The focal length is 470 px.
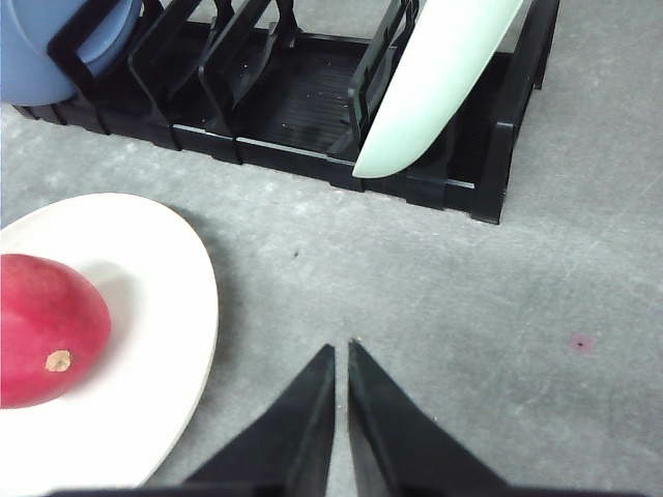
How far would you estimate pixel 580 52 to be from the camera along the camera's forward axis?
309 millimetres

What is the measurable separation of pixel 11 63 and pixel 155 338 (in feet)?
0.639

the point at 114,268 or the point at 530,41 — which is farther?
the point at 114,268

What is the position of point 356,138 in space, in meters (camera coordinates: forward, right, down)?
(0.260, 0.009, -0.061)

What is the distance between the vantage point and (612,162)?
0.267m

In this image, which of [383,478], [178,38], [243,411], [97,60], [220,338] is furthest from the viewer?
[178,38]

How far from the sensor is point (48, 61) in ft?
1.019

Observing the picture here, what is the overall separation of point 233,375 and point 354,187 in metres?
0.131

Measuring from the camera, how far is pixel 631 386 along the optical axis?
0.693 ft

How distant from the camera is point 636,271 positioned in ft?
0.770

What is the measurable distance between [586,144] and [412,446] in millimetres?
256

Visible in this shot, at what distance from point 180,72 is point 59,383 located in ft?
0.777

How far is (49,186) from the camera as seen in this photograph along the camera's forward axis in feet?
1.157

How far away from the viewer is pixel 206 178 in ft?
1.065

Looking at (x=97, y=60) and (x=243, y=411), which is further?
(x=97, y=60)

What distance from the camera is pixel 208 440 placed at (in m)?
0.239

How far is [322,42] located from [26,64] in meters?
0.194

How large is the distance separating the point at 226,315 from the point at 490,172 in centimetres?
16.4

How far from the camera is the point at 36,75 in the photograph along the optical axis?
31.2 centimetres

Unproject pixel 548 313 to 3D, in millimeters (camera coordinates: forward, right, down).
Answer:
(234, 103, 33)

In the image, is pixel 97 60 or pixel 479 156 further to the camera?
pixel 97 60

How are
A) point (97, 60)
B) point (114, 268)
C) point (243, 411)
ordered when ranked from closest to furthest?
point (243, 411) → point (114, 268) → point (97, 60)

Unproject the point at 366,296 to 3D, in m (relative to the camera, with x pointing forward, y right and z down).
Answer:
(0.258, 0.014, 0.027)
